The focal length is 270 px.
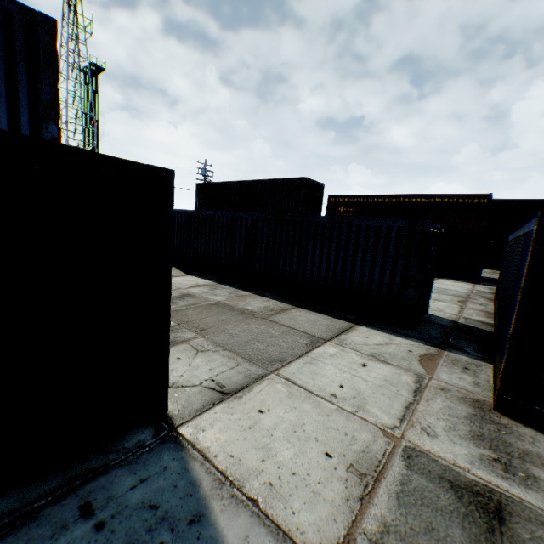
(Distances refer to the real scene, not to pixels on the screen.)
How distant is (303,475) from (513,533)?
1.87 m

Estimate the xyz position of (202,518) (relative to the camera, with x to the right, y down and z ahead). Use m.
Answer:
(-0.59, 2.09, 2.30)

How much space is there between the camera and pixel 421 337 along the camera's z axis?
705 cm

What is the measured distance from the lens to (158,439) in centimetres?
308

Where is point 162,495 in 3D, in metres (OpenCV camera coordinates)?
(-0.99, 2.02, 2.46)

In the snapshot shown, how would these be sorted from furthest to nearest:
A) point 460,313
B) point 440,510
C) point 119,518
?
1. point 460,313
2. point 440,510
3. point 119,518

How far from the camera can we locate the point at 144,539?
6.95ft

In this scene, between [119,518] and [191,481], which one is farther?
[191,481]

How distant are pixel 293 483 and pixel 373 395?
2.13 meters

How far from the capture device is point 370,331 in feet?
23.7

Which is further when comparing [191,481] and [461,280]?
[461,280]

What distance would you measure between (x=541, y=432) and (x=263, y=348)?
436 cm

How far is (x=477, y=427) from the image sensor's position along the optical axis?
12.4 ft

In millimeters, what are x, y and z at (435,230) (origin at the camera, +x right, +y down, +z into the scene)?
(5043, -1271, 8383)

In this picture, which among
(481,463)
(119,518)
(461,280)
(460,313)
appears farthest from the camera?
(461,280)

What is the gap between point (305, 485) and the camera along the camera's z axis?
268 centimetres

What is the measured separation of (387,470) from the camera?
2938 millimetres

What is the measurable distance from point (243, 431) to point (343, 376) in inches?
86.8

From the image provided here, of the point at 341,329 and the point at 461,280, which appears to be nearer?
the point at 341,329

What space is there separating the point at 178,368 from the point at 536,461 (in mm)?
4977

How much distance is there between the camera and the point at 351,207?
80.1 ft

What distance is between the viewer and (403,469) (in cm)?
297

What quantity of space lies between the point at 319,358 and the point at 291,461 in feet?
8.52
